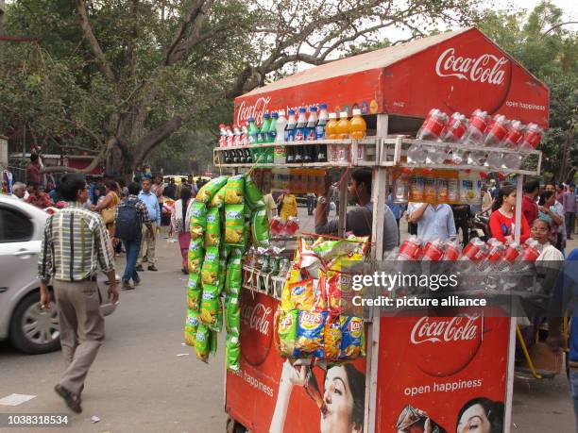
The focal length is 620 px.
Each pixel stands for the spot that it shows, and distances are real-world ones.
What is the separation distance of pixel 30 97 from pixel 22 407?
10512mm

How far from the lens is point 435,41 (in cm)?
371

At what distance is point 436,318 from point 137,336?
459 centimetres

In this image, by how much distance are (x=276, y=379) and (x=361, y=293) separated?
1067 millimetres

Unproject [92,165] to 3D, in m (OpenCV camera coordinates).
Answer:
(-5.66, -1.46, 17.78)

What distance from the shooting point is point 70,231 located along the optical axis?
4859 mm

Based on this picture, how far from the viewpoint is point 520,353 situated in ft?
18.8

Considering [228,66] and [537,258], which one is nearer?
[537,258]

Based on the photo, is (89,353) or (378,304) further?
(89,353)

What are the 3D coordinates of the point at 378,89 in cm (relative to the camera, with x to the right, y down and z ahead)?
(50, -71, 345)

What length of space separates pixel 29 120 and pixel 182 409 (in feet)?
37.0

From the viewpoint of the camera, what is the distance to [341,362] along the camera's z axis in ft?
10.6

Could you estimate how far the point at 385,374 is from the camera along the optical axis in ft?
11.5

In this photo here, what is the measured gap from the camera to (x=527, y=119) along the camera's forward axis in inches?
157

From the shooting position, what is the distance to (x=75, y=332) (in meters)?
5.07

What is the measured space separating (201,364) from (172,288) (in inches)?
166

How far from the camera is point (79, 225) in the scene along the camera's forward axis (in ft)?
16.0

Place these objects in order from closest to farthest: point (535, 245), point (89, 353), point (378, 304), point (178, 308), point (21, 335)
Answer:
point (378, 304), point (535, 245), point (89, 353), point (21, 335), point (178, 308)

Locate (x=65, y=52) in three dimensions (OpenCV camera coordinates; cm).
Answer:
(-688, -506, 1906)

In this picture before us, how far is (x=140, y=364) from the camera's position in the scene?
6230 millimetres

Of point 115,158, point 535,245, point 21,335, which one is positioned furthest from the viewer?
point 115,158

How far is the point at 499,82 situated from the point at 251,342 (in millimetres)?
2395

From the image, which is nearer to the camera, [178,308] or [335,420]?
[335,420]
